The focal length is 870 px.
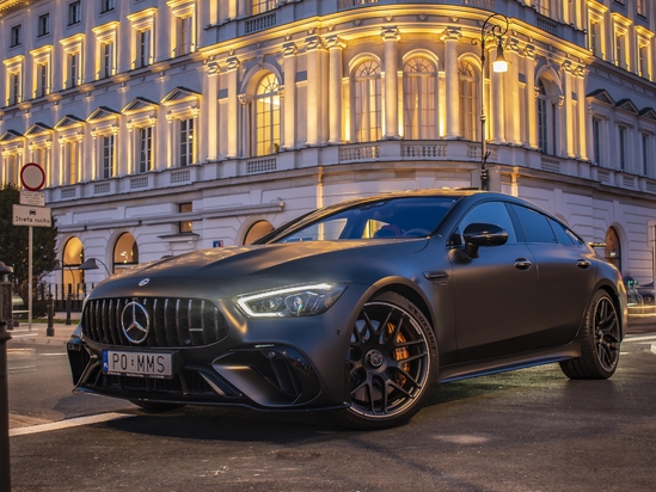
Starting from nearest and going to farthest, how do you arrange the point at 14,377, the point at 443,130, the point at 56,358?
the point at 14,377
the point at 56,358
the point at 443,130

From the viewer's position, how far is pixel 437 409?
5685 millimetres

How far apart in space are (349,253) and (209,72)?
30.6 metres

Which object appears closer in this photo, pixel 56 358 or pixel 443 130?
pixel 56 358

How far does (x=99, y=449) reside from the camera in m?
4.57

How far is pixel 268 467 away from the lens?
13.0 feet

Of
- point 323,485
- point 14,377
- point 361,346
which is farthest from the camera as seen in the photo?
point 14,377

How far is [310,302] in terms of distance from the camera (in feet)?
15.4

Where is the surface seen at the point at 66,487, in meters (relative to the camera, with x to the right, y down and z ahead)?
(-1.11, 1.03, 3.73)

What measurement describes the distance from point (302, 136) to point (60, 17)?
18.5 m

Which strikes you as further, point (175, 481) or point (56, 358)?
point (56, 358)

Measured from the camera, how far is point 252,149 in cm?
3343

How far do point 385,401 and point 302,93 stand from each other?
27057mm

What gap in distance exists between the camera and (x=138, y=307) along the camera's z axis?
493 cm

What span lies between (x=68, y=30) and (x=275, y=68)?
49.6 ft

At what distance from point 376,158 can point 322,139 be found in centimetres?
247

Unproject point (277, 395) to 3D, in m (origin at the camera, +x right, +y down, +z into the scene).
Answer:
(-0.26, 0.79, 4.60)

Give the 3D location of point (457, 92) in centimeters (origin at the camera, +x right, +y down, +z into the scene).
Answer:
(438, -521, 2963)

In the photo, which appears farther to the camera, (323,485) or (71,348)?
(71,348)

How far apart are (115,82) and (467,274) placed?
36302mm

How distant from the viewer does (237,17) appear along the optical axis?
3356 centimetres

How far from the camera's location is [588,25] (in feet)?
122

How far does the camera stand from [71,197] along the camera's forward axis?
41172mm
